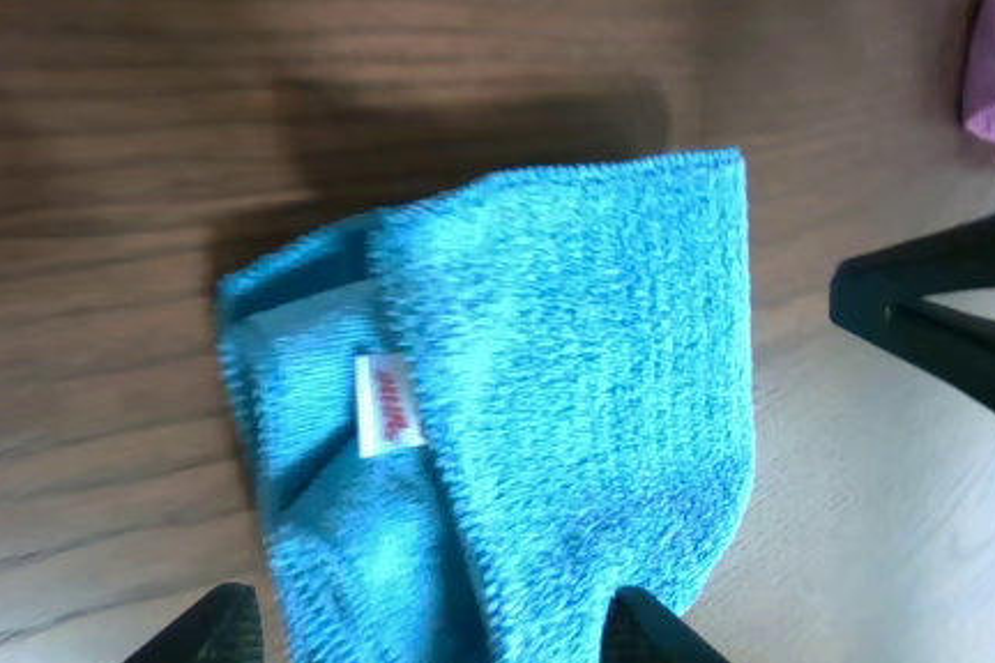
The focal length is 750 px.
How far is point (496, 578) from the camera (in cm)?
15.7
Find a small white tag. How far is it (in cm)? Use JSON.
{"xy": [390, 433], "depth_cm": 15.6}
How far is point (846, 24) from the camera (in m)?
0.312
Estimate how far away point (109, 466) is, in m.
0.151
